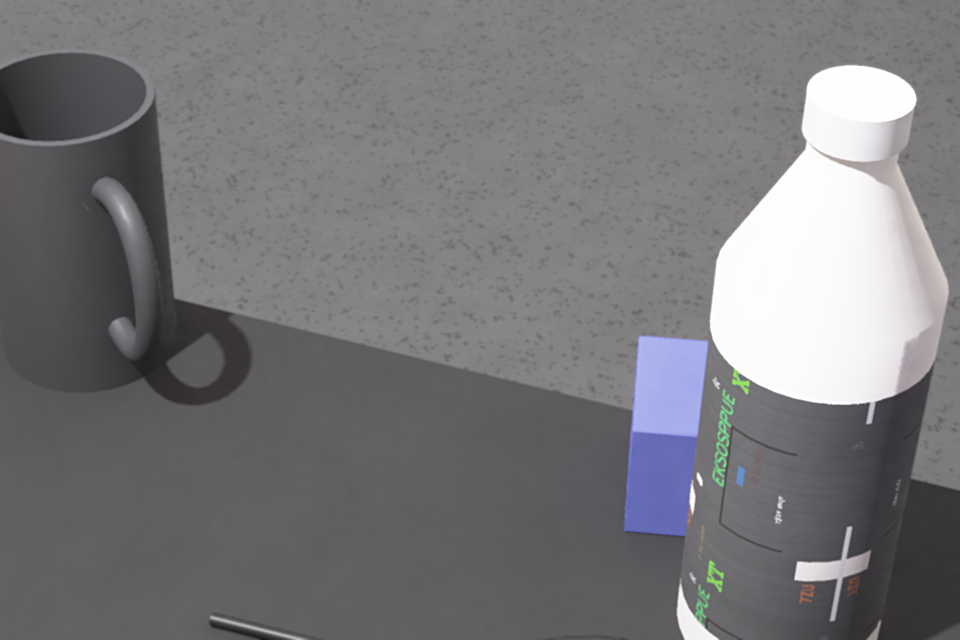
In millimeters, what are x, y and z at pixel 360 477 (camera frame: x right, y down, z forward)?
(-45, 59, 735)

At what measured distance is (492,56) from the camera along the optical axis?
2415 millimetres

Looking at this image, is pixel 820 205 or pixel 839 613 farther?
pixel 839 613

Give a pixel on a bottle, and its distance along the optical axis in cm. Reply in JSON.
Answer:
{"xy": [815, 383], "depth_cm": 57.4}

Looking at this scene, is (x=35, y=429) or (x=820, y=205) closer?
(x=820, y=205)

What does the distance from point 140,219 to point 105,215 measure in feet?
0.09

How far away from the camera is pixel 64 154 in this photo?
2.310ft

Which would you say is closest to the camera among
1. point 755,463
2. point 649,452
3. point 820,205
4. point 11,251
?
point 820,205

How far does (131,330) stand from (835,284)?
11.92 inches

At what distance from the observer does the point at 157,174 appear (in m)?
0.74

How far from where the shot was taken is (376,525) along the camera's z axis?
2.345 ft

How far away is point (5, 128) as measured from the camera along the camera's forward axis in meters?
0.76

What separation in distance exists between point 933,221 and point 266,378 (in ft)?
4.90

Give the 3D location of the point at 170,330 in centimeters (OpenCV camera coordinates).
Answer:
(-12.4, 0.4, 78.7)

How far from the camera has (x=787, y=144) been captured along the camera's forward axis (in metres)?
2.27

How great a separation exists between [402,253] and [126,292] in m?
1.33

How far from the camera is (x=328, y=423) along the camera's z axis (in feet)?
2.49

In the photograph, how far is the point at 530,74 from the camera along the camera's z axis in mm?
2383
